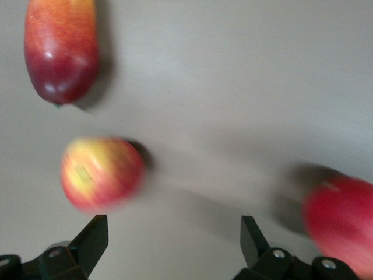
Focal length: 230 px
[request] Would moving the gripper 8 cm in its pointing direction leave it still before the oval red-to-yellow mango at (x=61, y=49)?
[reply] no
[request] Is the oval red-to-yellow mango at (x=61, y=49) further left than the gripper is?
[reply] yes
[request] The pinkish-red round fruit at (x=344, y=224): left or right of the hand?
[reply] Looks like right.
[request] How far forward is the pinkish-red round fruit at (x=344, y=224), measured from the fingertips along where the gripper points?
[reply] About 14 mm.
